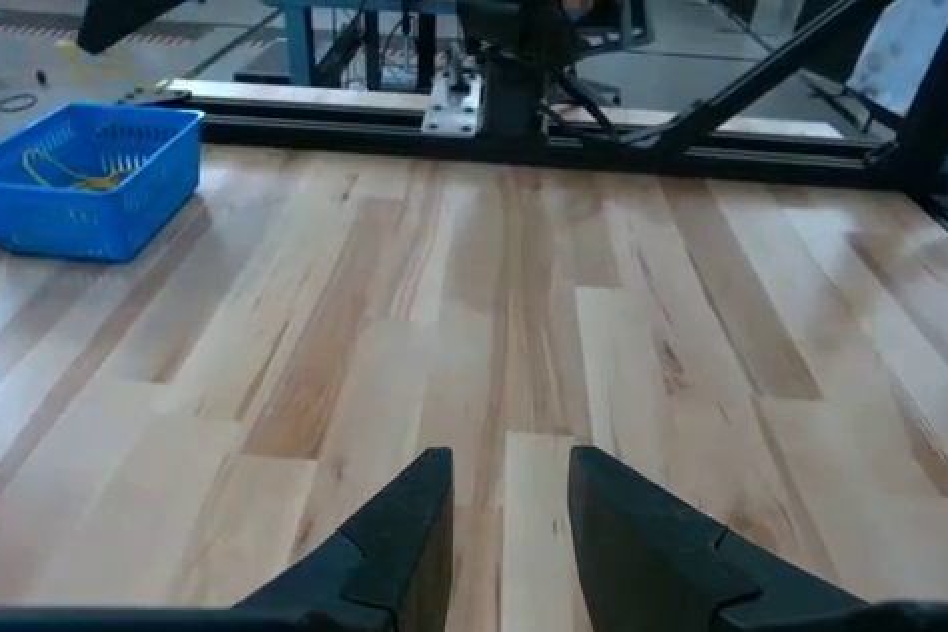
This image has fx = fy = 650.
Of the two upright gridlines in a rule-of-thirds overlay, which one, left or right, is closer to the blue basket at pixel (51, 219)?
left
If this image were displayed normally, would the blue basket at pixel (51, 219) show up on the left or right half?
left
